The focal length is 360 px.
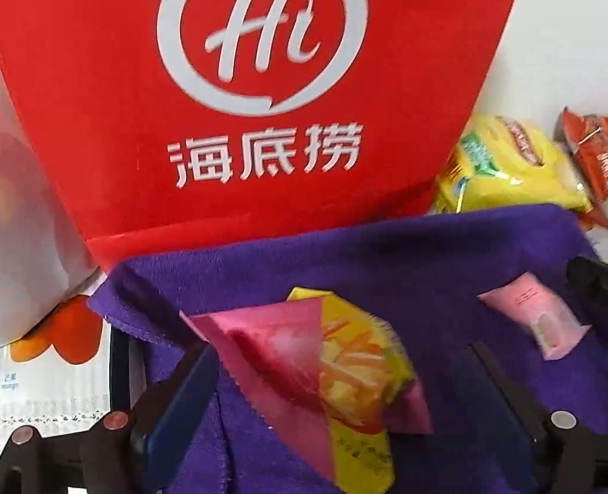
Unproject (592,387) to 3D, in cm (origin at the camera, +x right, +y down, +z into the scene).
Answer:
(19.1, 9.6, 17.1)

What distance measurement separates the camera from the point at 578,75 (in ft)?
1.010

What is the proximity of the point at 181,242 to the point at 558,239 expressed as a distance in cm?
27.0

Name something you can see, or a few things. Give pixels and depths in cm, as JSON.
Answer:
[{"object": "towel", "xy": [404, 265], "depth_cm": 22.8}, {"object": "peach packet", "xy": [536, 315], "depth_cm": 18.7}, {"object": "pink-and-yellow snack bag", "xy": [328, 382], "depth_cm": 12.2}]

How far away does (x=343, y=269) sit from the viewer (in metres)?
0.219

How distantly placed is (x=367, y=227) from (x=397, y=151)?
0.051 m

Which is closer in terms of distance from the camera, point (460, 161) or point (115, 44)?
point (115, 44)

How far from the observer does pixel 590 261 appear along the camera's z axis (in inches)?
4.79

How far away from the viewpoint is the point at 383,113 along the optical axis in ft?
0.541

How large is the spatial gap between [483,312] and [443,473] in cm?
10.8

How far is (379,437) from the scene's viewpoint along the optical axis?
120 mm

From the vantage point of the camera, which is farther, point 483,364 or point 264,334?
point 264,334

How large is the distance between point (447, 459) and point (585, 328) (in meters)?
0.131

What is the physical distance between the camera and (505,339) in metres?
0.200

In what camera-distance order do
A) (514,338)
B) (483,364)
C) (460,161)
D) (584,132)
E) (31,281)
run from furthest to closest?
(584,132) > (460,161) > (514,338) > (31,281) > (483,364)

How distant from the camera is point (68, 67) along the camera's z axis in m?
0.107

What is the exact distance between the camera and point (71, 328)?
200 mm

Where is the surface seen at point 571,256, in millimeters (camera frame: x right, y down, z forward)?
(208, 7, 225)
